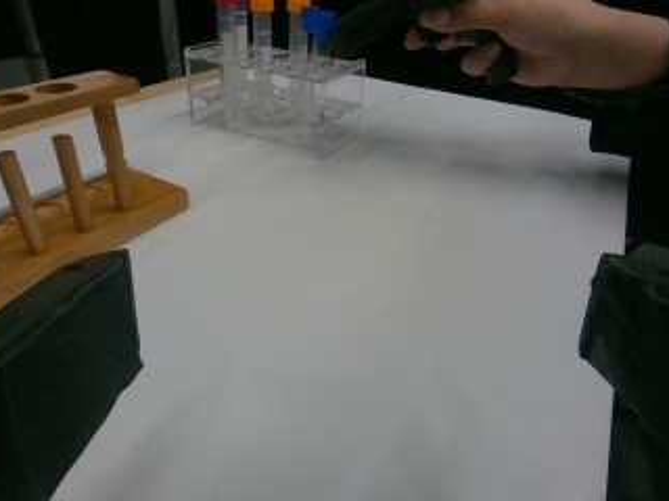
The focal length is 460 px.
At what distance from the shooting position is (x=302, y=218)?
0.324 metres

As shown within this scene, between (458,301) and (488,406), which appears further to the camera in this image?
(458,301)

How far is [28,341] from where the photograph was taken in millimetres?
58

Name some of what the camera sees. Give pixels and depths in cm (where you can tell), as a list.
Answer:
- clear plastic rack [333,99]
- empty wooden tube rack [21,205]: 22.5 cm

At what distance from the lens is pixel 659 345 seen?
0.073 m

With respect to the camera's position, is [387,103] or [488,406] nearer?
[488,406]

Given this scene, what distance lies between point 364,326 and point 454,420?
65mm

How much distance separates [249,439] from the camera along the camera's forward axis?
0.180m

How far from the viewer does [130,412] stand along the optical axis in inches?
7.30

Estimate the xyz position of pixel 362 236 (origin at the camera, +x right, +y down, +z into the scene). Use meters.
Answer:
(0.019, -0.009, 0.310)

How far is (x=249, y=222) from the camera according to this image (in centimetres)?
31.6

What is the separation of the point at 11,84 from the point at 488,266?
1.876m

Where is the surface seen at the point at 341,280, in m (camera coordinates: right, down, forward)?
(0.004, 0.018, 0.268)

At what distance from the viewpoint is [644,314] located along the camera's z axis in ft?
0.246

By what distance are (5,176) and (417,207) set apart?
26.1 cm

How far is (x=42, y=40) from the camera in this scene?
1.972 m

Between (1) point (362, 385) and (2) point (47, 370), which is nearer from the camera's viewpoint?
(2) point (47, 370)

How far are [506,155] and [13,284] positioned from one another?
1.357 ft
